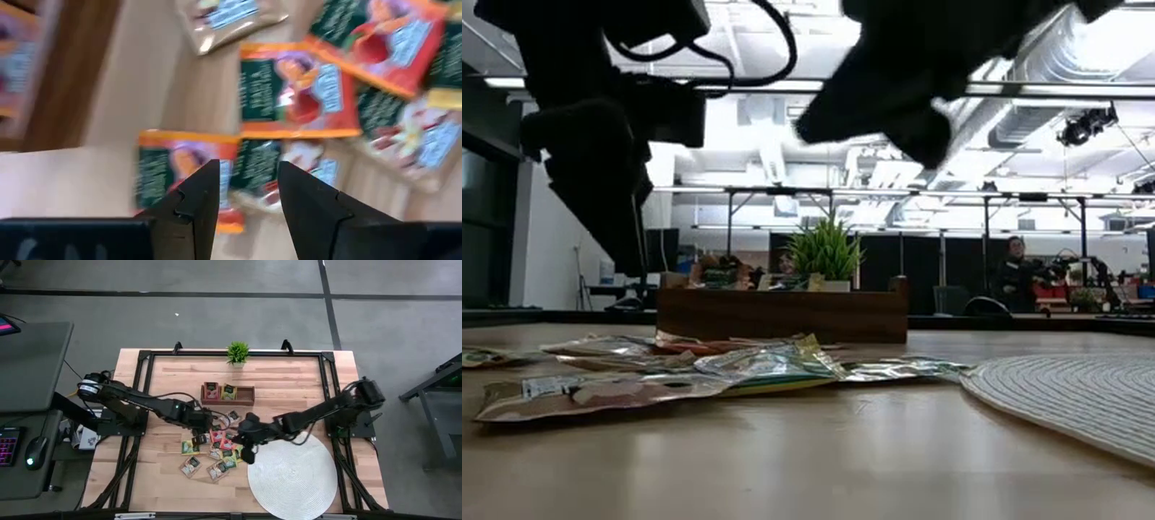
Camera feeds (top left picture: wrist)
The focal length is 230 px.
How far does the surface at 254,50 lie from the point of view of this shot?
16.0 centimeters

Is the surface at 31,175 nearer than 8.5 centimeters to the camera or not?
no

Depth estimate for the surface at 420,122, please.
15.3 centimeters

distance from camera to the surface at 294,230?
8.6 centimeters

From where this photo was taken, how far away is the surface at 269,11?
16.1 centimeters

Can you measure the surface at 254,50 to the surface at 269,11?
3.0 centimeters

